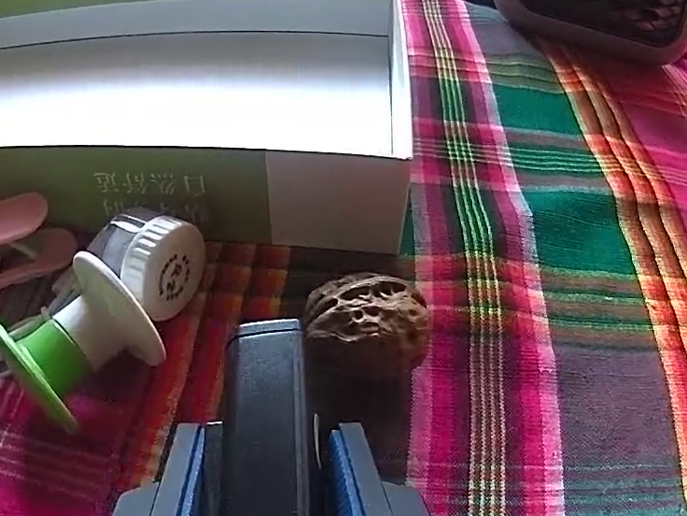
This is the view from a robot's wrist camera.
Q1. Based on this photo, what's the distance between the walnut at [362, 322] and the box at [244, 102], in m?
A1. 0.130 m.

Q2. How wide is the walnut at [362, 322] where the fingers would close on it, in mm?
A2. 30 mm.

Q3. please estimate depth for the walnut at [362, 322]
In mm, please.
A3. 125 mm.

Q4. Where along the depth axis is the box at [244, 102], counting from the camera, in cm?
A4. 22.1 cm.

